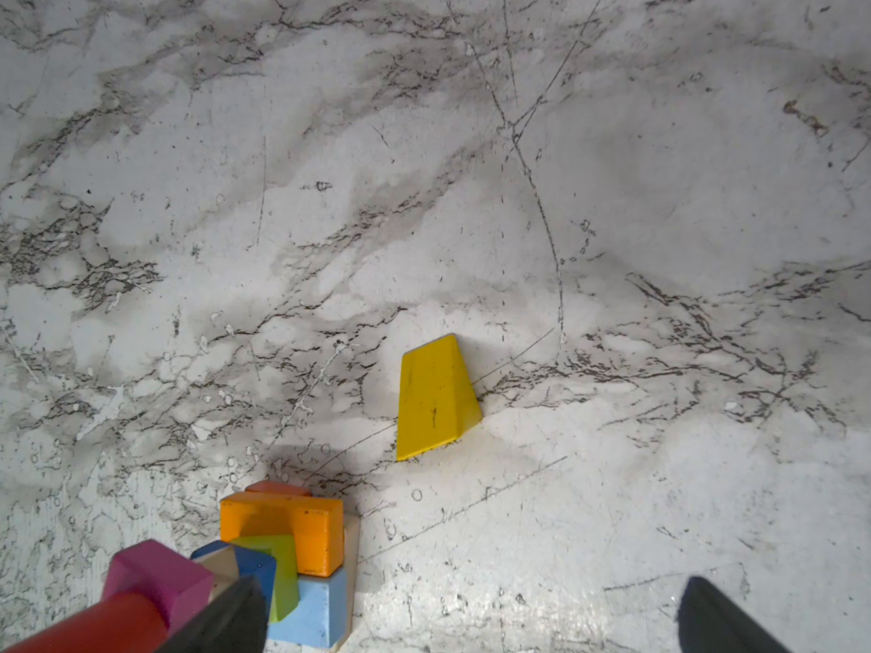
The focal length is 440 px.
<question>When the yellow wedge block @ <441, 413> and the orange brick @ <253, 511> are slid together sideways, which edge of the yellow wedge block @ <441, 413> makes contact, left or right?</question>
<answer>left</answer>
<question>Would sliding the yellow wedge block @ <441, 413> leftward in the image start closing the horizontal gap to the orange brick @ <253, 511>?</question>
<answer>yes</answer>
